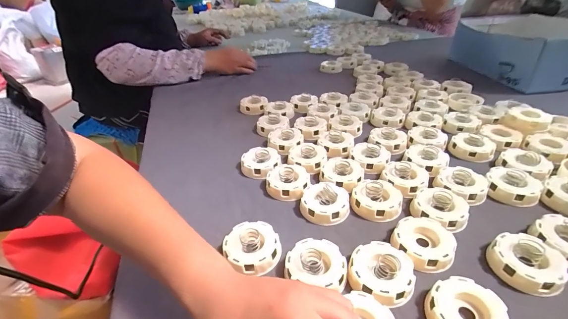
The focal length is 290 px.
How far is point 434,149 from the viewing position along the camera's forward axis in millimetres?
465

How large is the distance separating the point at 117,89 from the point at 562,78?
4.186 ft

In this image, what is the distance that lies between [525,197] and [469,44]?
56.5cm

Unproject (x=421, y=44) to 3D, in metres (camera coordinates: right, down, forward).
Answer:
(0.522, -0.437, 1.088)

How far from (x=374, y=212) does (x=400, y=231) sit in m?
0.044

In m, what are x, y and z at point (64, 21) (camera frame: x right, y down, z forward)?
(-0.715, -0.449, 0.932)

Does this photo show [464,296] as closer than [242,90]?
Yes

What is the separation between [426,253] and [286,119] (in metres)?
0.372

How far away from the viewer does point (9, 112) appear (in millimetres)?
213

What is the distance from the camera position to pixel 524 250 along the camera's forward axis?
1.012ft

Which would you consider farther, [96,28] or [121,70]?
[96,28]

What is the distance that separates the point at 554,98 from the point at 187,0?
2.549 metres

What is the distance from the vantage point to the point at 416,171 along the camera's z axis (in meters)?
0.433

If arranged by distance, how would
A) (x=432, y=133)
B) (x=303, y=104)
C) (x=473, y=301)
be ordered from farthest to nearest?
(x=303, y=104)
(x=432, y=133)
(x=473, y=301)

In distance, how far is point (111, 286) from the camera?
2.193ft

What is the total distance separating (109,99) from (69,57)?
0.181 metres

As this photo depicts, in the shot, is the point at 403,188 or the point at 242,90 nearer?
the point at 403,188

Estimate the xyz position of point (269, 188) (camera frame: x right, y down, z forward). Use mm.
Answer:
(-21, 44, 430)

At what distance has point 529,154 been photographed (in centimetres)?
44.4

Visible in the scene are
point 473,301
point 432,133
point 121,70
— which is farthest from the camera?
point 121,70

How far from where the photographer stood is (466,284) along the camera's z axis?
0.283 meters

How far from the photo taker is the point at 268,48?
1.169 metres

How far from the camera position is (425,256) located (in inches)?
12.19
